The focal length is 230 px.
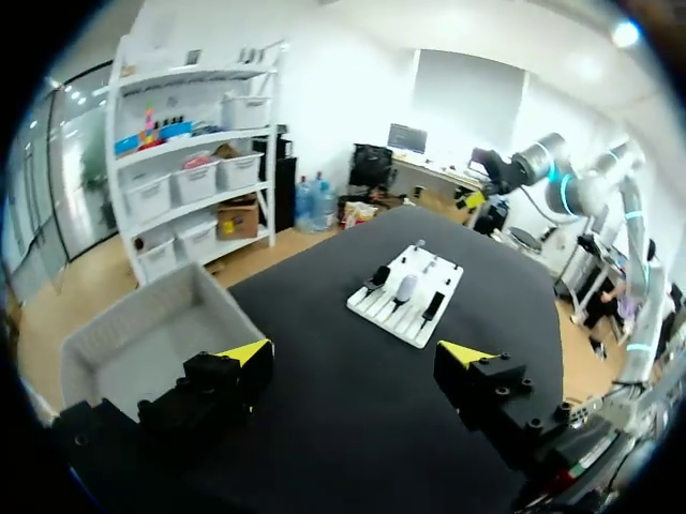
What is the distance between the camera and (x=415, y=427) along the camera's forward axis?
0.225 meters

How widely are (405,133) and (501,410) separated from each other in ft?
10.508

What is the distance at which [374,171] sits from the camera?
2.246 meters

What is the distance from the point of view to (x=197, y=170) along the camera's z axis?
1026mm

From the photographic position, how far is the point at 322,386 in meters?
0.270

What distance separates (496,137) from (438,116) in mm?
829

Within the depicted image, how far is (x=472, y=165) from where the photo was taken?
2357mm

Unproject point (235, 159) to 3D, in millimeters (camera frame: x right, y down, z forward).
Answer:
(-759, -659, 1201)

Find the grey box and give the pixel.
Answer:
(130, 332)

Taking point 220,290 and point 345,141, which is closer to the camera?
point 220,290

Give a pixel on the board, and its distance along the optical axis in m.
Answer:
[413,322], 0.375 m

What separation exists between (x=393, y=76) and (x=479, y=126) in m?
1.455

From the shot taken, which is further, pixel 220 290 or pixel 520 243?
pixel 520 243

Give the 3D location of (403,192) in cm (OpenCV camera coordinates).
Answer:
(69.8, -96.6, 299.5)

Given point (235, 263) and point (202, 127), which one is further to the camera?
point (235, 263)

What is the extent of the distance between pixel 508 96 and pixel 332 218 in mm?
2716

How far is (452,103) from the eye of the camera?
2215 millimetres

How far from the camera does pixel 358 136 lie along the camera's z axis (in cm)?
265.9

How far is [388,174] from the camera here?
2250mm
